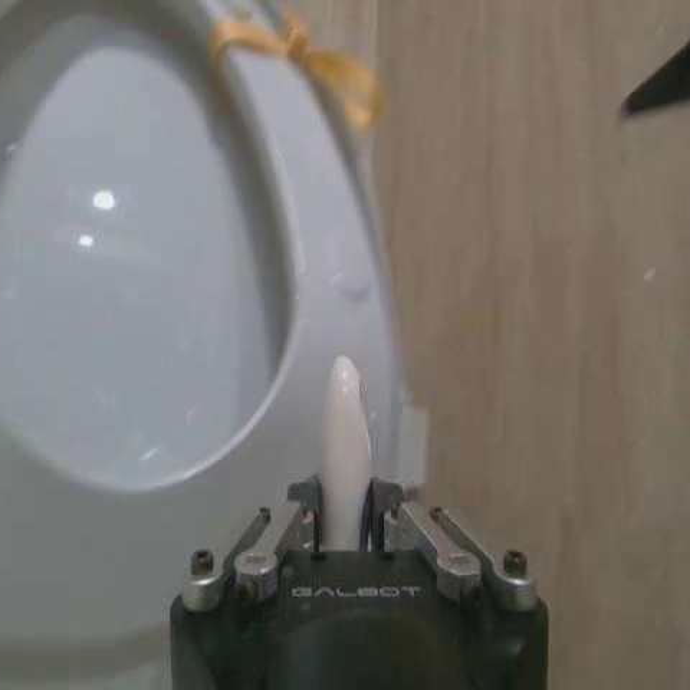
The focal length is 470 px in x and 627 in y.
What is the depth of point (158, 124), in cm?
36.4
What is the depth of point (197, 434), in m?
0.313
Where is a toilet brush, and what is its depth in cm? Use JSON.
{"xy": [344, 426], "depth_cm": 18.7}
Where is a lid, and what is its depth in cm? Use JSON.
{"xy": [107, 286], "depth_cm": 30.9}
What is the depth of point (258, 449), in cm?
27.8
